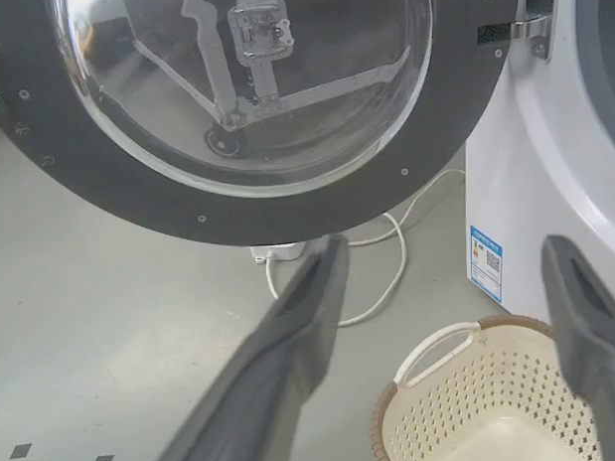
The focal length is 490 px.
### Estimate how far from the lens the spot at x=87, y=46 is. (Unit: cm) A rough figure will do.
39 centimeters.

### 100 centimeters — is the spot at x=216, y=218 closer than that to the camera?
Yes.

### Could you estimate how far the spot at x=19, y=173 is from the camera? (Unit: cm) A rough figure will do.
144 centimeters.

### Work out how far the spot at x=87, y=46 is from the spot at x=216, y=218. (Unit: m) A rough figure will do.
0.19 meters.

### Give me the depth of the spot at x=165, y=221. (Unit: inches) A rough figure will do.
20 inches.

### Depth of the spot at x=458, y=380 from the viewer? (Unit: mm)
534 millimeters.

